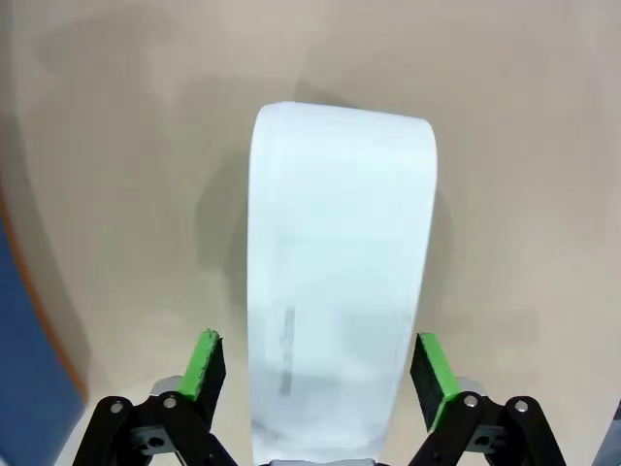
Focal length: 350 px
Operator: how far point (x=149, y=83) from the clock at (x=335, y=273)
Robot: 12.6 centimetres.
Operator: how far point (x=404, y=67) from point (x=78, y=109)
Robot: 16.0 centimetres.
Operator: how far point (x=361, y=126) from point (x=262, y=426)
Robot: 9.5 centimetres.
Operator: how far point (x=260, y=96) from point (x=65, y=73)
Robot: 11.1 centimetres.
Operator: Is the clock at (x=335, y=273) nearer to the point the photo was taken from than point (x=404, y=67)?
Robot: Yes.
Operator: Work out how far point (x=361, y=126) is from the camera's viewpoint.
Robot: 7.8 centimetres.
